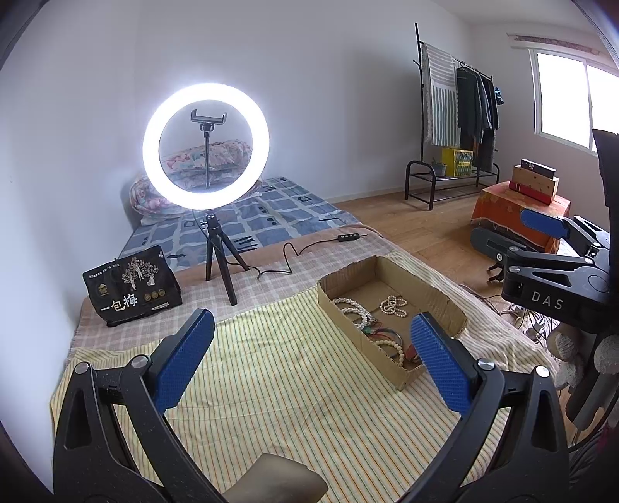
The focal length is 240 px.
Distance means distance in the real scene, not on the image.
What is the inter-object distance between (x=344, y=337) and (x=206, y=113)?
0.494 meters

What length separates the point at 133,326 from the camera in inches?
16.52

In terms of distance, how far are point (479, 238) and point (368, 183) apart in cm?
206.2

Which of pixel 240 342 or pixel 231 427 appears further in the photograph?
pixel 240 342

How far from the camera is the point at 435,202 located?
194.2 centimetres

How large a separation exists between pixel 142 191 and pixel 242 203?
1.784 ft

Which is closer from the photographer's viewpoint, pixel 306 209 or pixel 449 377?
pixel 449 377

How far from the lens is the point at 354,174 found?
6.546ft

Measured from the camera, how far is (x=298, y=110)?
1570 mm

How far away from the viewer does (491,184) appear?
242.0 centimetres

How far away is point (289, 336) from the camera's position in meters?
0.414

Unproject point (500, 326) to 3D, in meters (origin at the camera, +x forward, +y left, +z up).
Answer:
(0.359, -0.398, -0.172)

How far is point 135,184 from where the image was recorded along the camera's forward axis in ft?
2.991

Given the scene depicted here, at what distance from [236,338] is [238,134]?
58.25 inches

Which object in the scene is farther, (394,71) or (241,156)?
(394,71)

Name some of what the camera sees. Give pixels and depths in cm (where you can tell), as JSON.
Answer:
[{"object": "small pearl-like strand", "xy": [394, 305]}, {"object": "yellow striped cloth", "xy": [270, 387], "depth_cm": 31.9}]

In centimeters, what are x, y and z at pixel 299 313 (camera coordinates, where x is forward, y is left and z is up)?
(46.5, 2.1, -13.9)

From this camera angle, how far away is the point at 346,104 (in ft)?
5.482
